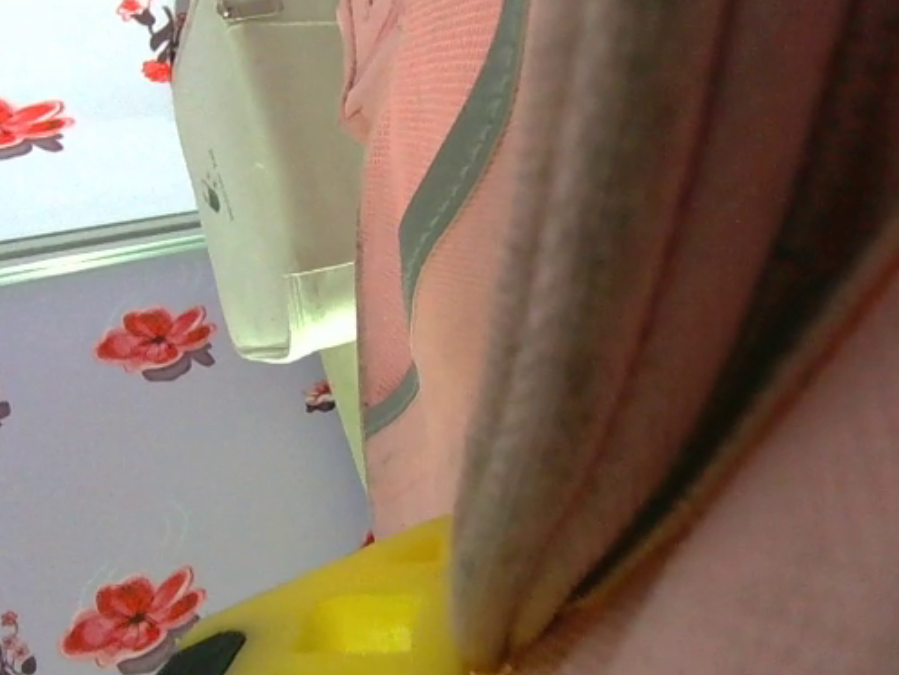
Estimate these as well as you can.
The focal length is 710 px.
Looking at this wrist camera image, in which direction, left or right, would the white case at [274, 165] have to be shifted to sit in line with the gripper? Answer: right
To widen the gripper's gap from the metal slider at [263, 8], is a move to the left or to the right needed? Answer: right
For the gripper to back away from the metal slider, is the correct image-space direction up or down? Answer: down
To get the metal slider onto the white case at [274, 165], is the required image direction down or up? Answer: down
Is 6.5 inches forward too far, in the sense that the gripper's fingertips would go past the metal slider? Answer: no
